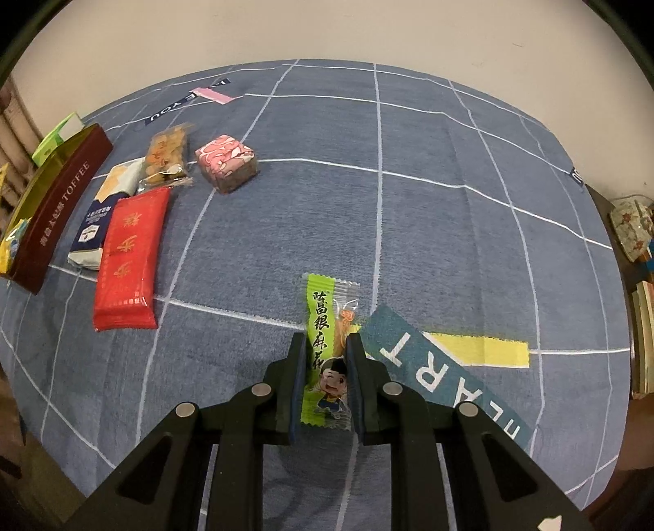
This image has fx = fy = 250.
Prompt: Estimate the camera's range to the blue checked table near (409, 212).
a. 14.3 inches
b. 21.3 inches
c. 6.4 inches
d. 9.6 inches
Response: c.

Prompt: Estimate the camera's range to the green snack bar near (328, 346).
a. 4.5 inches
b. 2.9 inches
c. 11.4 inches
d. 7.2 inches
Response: a.

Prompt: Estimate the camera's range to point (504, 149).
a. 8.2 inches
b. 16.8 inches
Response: a.

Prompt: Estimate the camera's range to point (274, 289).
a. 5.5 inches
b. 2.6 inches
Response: a.

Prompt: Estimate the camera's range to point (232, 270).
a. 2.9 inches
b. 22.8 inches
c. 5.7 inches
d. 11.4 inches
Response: c.

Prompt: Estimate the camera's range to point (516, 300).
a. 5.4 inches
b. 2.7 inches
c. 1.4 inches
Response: a.

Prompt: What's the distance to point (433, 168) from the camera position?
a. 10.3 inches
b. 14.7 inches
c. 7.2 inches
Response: c.

